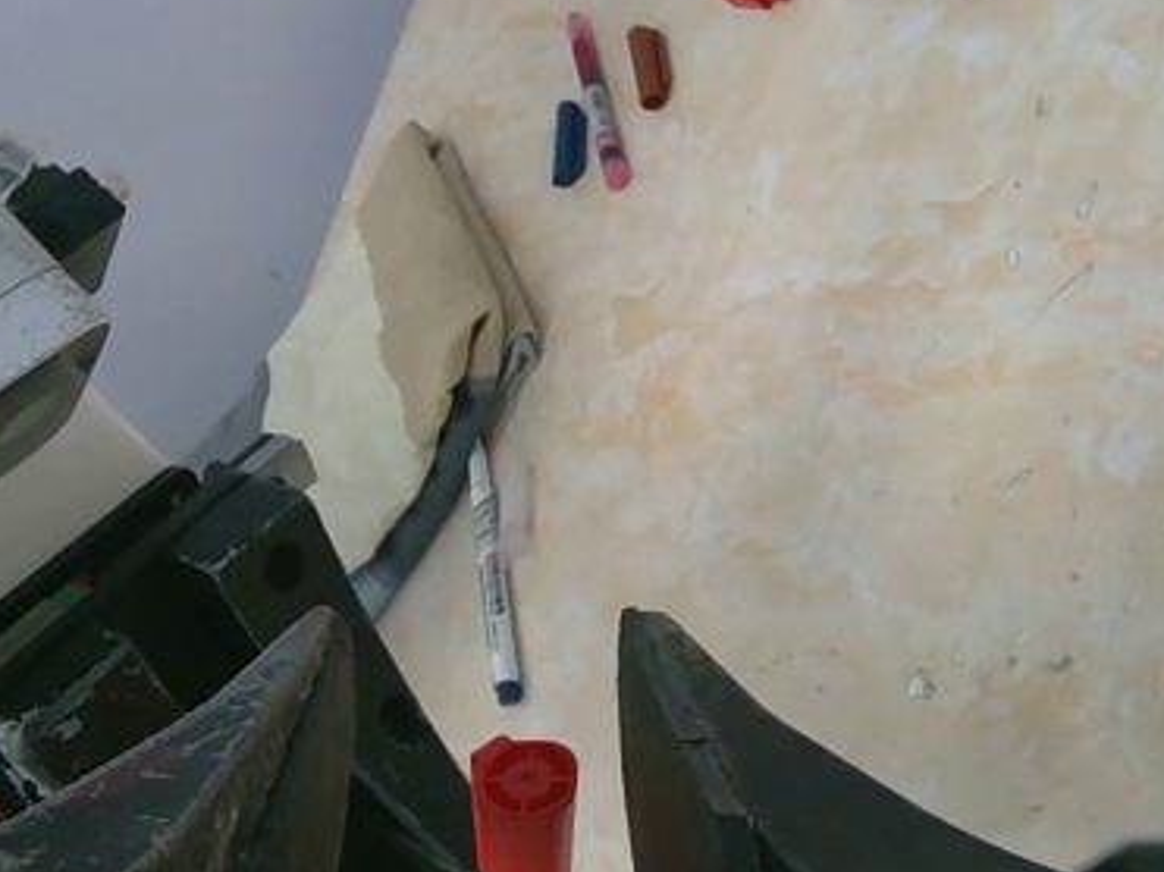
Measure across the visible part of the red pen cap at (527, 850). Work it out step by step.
True size ≈ 1.1 cm
Opposite edges: (478, 850), (572, 850)
Apparent size = 572 - 478 = 94 px
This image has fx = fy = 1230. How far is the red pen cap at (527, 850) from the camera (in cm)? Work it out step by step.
Distance from the camera = focal length · true size / apparent size = 1230 · 1.1 / 94 = 14.4 cm
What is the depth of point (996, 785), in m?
0.33
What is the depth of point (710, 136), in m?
0.49
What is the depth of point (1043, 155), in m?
0.36
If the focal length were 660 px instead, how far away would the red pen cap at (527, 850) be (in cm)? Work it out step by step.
Distance from the camera = focal length · true size / apparent size = 660 · 1.1 / 94 = 7.7 cm
